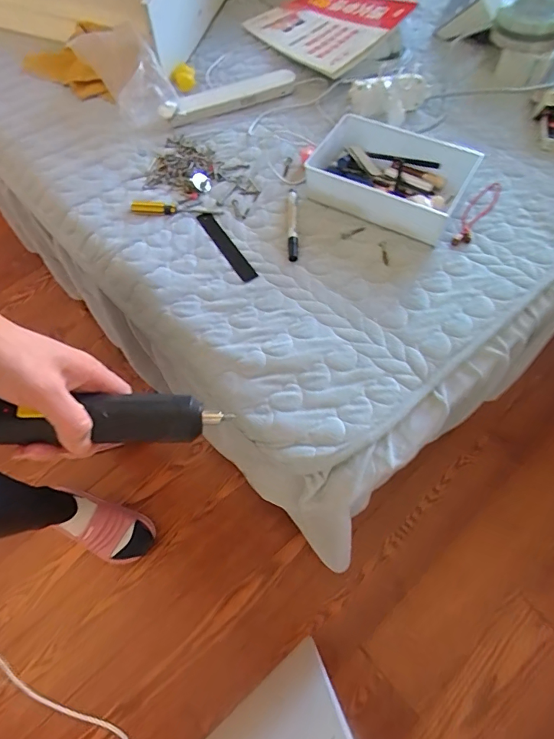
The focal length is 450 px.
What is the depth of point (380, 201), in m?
0.649
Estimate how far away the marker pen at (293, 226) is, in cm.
66.9
